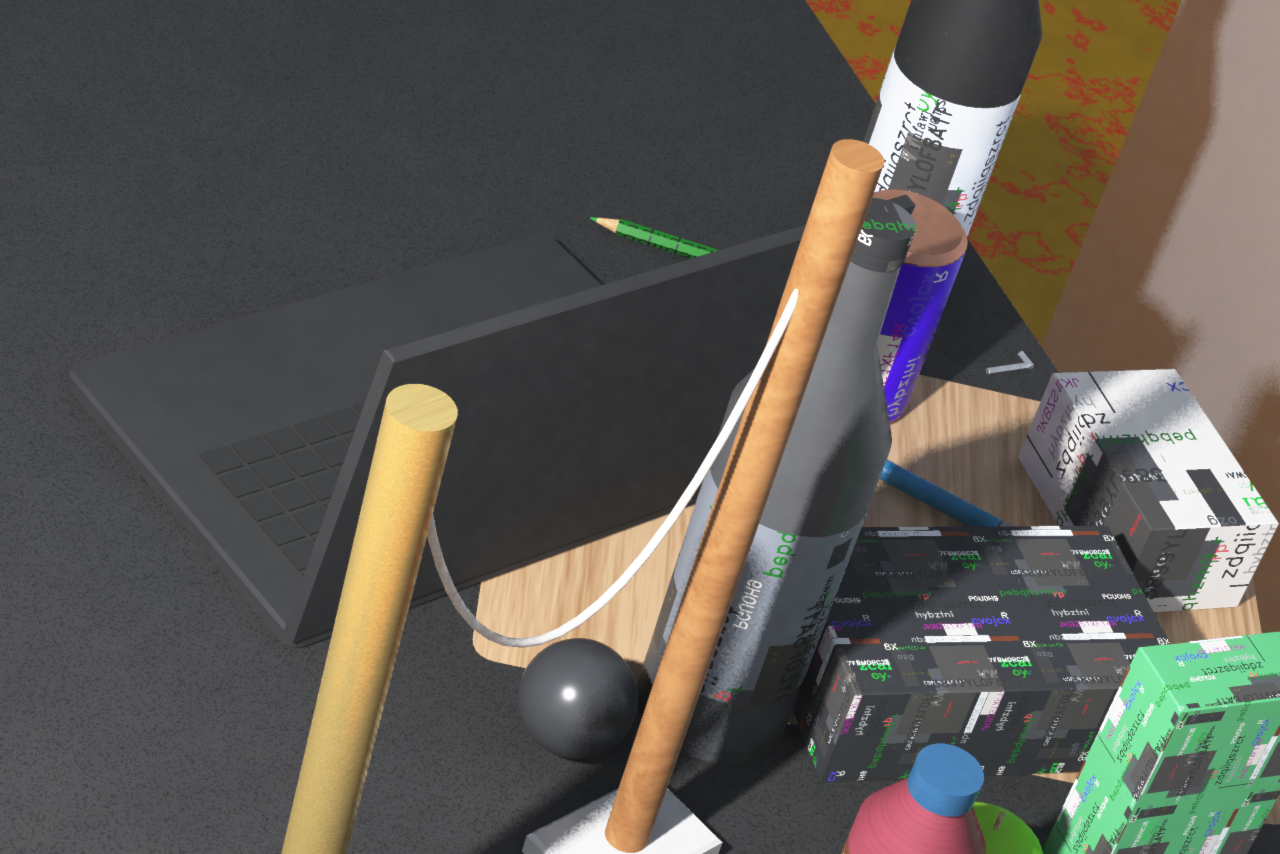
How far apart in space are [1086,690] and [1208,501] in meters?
0.180

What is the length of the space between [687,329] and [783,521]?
132 mm

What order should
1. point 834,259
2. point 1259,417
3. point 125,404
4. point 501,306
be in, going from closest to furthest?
1. point 834,259
2. point 125,404
3. point 501,306
4. point 1259,417

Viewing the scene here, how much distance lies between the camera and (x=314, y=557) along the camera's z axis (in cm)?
135.4

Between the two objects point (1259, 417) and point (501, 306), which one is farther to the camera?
point (1259, 417)

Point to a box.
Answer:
(1150, 483)

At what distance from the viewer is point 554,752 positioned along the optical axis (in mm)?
1370

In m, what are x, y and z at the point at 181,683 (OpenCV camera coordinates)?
(-0.214, 0.120, 1.367)

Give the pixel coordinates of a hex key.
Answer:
(1013,366)

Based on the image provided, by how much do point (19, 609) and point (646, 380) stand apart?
316mm

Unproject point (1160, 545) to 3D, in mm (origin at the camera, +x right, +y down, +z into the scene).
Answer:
(273, 62, 1533)

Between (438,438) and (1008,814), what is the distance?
45.7 centimetres

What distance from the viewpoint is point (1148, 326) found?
2203 mm

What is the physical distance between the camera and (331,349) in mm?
1560

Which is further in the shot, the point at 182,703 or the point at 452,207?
the point at 452,207

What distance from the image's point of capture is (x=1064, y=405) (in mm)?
1598

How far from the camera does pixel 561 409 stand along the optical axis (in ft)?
4.531

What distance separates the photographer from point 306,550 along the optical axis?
1435 mm

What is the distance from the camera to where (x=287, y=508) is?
1455mm
